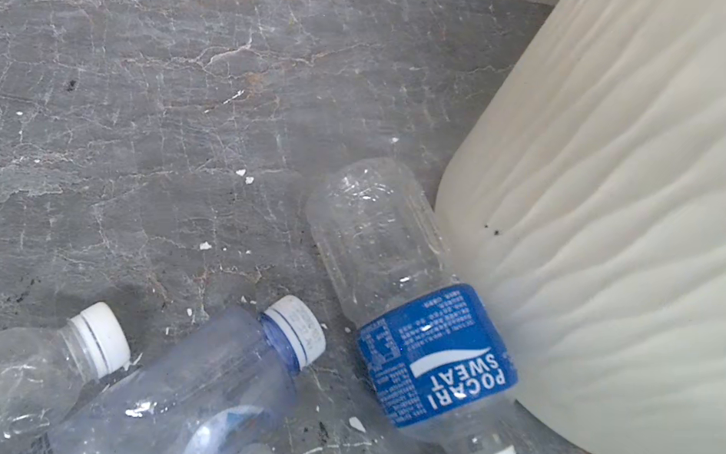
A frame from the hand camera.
Need the closer of the spot at pixel <466, 41> and the spot at pixel <651, 73> to the camera.
the spot at pixel <651, 73>

How far do you reckon the spot at pixel <154, 113> is from the spot at pixel <466, 41>? (in cm)
25.0 cm

From the camera's point of view, which is nearer: the spot at pixel <154, 113> or the spot at pixel <59, 270>?
the spot at pixel <59, 270>

The spot at pixel <233, 130> from the spot at pixel <142, 152>, distance? (in cm)
6.2 cm

